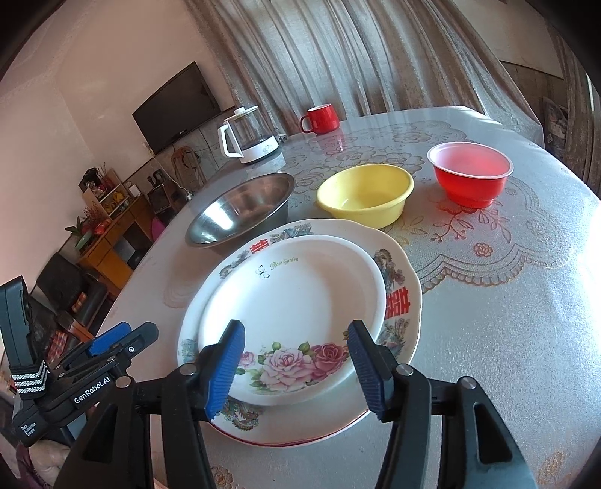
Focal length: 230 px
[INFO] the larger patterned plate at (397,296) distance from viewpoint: 14.0 centimetres.
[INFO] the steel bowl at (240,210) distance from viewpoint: 35.8 centimetres.
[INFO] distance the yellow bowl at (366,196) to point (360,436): 27.1 centimetres.
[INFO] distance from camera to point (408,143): 39.4 centimetres.
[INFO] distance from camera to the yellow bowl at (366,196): 28.9 centimetres.
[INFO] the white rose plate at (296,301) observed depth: 19.6 centimetres.
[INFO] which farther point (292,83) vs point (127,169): Point (127,169).
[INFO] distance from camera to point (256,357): 16.8 centimetres.
